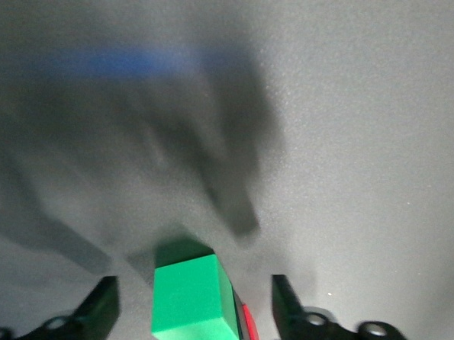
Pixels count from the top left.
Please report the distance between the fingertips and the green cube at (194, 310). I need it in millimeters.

The gap is 33 millimeters.

